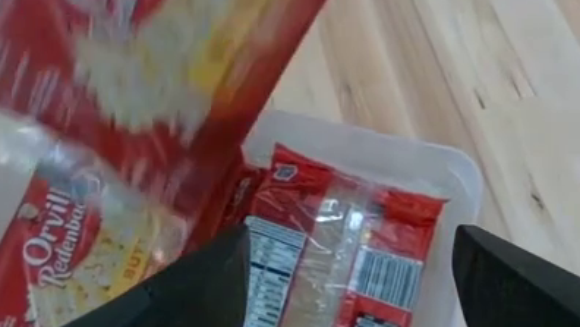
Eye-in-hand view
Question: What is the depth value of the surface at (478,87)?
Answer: 0.32 m

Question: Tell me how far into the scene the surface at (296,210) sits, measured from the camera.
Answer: 0.28 m

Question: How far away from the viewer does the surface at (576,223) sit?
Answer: 0.27 m

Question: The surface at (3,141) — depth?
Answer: 0.35 m

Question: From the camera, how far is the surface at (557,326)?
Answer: 0.07 m

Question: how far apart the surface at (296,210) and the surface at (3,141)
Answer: 0.23 m

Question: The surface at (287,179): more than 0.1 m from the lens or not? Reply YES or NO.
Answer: YES

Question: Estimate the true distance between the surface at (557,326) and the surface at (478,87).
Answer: 0.28 m

